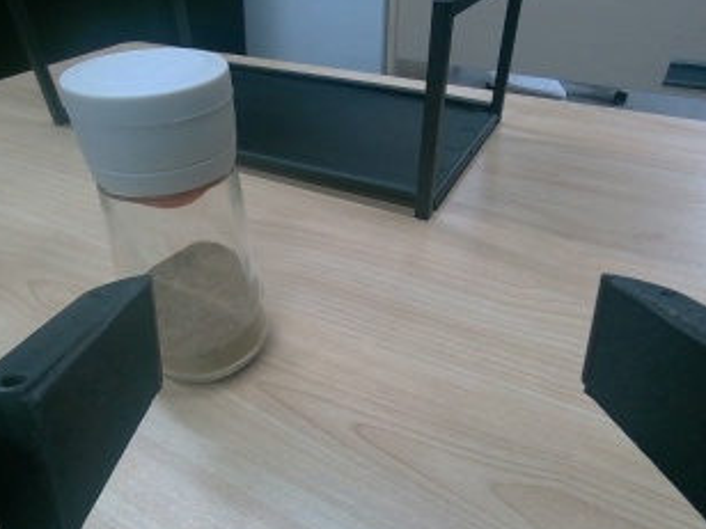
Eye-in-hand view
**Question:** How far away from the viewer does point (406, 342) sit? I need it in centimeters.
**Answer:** 29.5cm

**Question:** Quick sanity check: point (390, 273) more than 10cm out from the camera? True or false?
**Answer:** true

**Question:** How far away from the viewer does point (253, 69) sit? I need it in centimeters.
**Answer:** 67.0cm

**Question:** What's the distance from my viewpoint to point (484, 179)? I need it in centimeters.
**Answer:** 46.6cm

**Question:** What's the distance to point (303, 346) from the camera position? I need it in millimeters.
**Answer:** 288mm

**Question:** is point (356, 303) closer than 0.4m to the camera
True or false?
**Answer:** true

